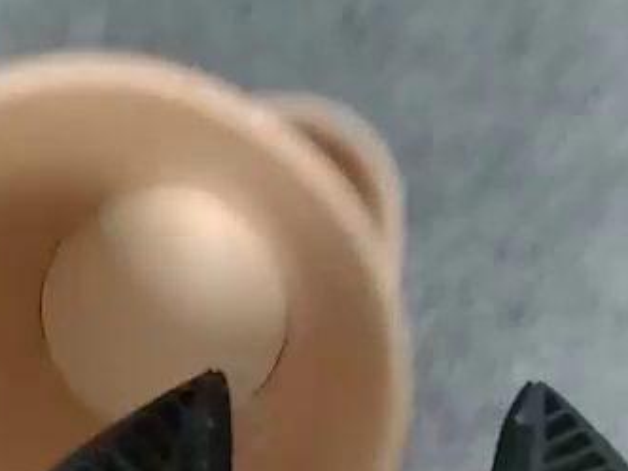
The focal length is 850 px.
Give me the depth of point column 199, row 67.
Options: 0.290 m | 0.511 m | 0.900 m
0.290 m
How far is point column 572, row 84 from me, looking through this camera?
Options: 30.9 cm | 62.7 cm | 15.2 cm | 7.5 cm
30.9 cm
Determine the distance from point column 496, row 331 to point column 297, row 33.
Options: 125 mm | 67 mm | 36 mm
125 mm
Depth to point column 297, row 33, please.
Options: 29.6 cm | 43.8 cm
29.6 cm
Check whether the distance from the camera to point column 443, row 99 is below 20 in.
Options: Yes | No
Yes
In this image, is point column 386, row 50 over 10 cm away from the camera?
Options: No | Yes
Yes
